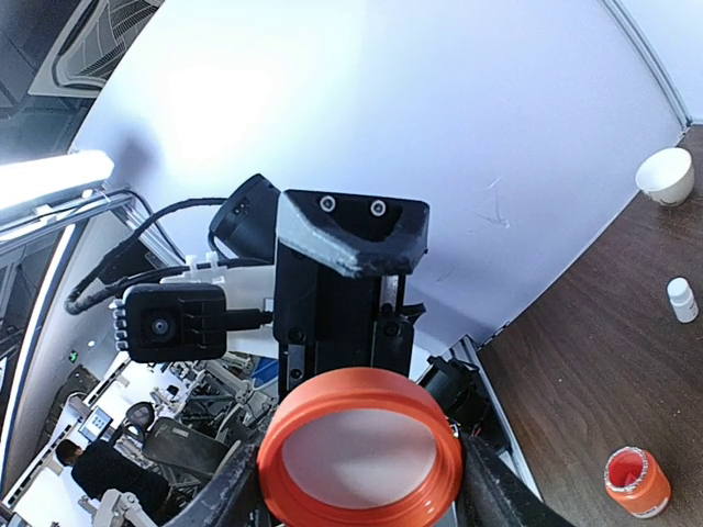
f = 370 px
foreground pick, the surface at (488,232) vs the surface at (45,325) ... The surface at (488,232).
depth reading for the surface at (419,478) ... 88 mm.
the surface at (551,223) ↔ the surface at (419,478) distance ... 715 mm.
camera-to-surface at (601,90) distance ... 592 mm.
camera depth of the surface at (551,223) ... 680 mm.
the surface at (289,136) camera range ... 635 mm.
